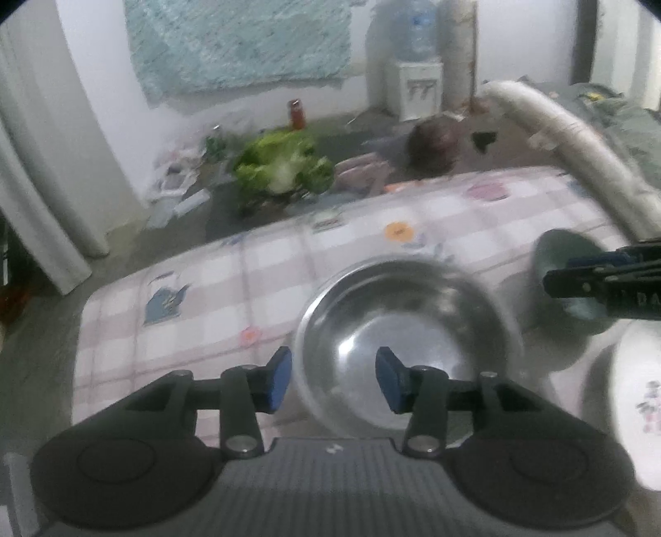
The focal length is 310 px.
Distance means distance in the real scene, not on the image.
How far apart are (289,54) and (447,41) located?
3.128 ft

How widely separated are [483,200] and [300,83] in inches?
66.25

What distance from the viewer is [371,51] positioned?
1482 mm

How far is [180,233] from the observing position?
1226 millimetres

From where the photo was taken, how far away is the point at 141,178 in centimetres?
136.8

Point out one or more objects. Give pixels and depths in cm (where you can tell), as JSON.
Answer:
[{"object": "white floral dish", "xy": [636, 405]}, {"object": "green bowl", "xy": [557, 252], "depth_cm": 25.9}, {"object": "checked tablecloth", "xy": [215, 281], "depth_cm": 34.1}, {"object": "steel bowl", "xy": [407, 343], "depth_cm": 25.5}]

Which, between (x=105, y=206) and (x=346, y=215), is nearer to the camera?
(x=346, y=215)

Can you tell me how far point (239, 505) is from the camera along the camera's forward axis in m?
0.041

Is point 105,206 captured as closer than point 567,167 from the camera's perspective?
No

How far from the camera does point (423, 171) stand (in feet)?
1.701

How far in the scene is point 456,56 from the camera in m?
1.382

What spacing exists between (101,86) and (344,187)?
4.672 ft

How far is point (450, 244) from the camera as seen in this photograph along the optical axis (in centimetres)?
33.3

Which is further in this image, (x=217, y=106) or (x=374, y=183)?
(x=217, y=106)

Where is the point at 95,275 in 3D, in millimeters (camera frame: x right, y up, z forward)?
(-1129, 28, 1150)

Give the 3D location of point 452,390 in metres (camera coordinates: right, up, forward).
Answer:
(0.037, -0.034, 0.086)

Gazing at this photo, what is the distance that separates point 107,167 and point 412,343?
5.110ft

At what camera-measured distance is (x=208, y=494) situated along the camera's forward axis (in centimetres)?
4.2
